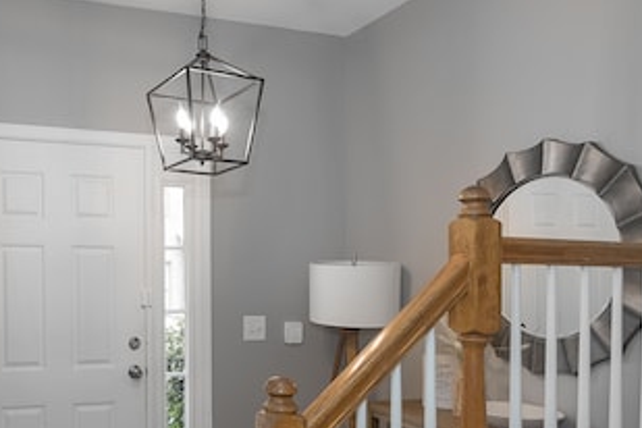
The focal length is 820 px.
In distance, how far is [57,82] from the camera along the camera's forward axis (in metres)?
3.98

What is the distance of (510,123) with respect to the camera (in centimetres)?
336

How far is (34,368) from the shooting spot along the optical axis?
3.83m

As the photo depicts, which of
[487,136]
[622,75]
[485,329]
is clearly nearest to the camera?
[485,329]

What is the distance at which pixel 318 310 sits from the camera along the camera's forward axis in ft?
12.6

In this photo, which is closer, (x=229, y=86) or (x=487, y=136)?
(x=487, y=136)

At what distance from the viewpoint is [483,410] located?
71.5 inches

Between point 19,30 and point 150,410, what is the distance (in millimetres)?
1936

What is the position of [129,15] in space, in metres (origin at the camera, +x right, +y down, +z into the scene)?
(-0.95, -0.97, 4.14)

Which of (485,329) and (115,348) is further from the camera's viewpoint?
(115,348)

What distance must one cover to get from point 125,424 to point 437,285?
2.68 meters

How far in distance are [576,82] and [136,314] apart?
2314 millimetres

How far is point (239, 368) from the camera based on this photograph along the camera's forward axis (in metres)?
4.22

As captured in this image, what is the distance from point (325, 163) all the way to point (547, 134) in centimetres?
161

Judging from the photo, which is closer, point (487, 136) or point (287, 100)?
point (487, 136)

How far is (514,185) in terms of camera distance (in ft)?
10.6

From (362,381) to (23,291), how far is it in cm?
268

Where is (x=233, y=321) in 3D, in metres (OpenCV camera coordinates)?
(-0.46, 0.56, 4.23)

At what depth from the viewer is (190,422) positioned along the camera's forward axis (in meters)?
4.12

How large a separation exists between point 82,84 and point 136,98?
0.87ft

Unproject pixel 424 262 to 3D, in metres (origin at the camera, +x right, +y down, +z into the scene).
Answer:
(0.49, 0.23, 3.87)

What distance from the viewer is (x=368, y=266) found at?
3.74 m

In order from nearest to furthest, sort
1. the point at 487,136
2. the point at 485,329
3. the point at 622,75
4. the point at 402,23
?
the point at 485,329 < the point at 622,75 < the point at 487,136 < the point at 402,23
